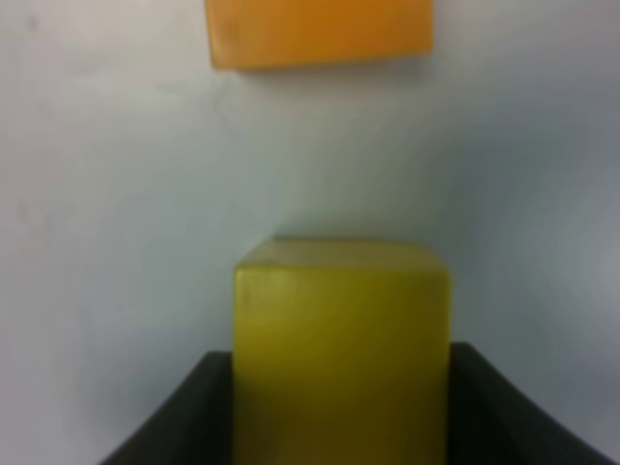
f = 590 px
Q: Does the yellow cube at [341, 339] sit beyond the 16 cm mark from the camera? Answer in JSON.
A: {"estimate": false}
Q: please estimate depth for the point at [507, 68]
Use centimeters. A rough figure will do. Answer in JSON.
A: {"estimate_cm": 15}
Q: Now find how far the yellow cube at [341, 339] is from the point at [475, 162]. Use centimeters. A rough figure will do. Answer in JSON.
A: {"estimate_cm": 6}
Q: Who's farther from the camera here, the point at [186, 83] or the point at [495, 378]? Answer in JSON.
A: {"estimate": "point at [186, 83]"}
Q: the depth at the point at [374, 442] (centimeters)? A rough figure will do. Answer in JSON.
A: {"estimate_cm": 12}
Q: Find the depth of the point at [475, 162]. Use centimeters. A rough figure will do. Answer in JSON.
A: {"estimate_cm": 15}
